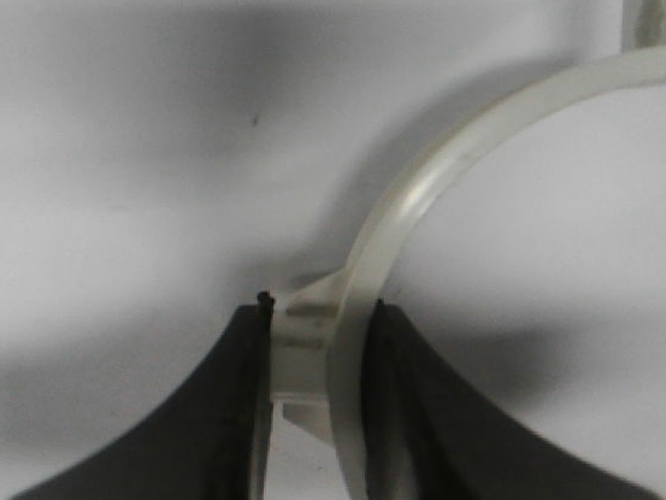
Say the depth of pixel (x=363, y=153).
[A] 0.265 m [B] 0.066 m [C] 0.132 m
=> [C] 0.132 m
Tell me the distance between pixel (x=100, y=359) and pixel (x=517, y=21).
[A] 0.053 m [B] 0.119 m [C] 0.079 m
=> [B] 0.119 m
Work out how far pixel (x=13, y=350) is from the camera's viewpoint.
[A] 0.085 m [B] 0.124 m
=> [B] 0.124 m
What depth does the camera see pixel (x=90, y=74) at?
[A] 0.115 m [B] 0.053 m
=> [A] 0.115 m
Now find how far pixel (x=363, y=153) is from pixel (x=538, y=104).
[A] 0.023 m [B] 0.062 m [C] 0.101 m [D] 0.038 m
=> [D] 0.038 m
